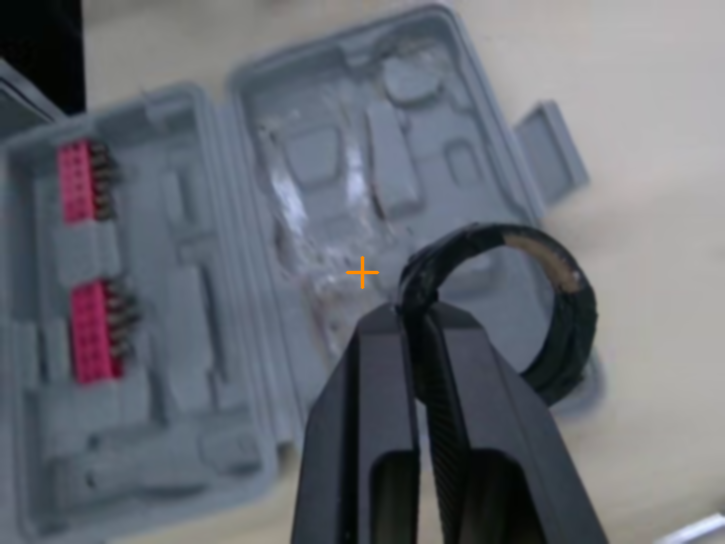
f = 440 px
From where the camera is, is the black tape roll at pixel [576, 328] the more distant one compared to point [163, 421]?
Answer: Nope
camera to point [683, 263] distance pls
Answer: The camera depth at point [683, 263] is 0.188 metres.
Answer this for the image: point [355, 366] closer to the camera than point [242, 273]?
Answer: Yep
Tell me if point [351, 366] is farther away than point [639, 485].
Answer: Nope
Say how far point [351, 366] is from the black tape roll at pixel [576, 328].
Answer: Measured point to point, point [351, 366] and the black tape roll at pixel [576, 328] are 0.043 metres apart.
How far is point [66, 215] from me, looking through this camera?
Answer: The camera is separated from point [66, 215] by 0.214 metres.
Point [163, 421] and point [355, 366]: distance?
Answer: The real-world distance between point [163, 421] and point [355, 366] is approximately 0.151 metres.
